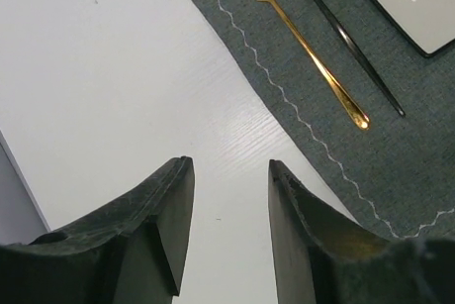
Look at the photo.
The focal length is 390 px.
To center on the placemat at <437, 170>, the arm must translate right.
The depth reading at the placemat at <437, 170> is 33 cm.
